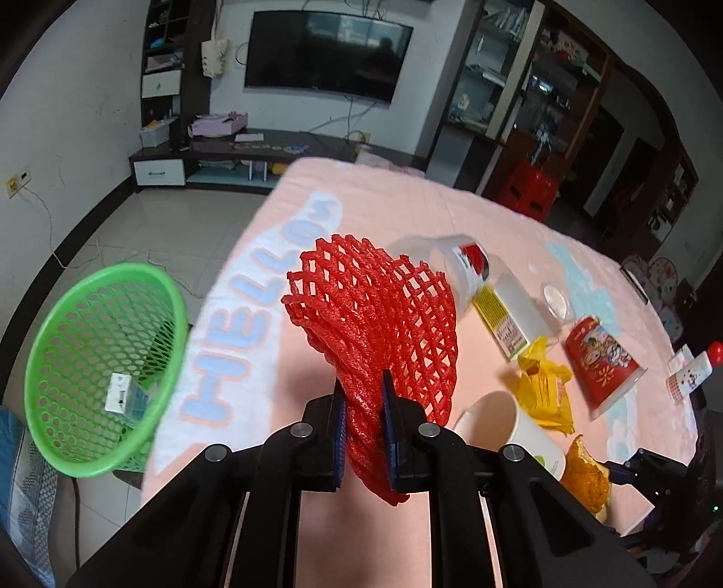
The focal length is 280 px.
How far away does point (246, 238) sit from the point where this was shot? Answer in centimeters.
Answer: Somewhere near 30.4 centimetres.
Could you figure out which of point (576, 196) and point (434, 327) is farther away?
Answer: I'd go with point (576, 196).
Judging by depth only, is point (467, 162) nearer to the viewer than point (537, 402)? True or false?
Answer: false
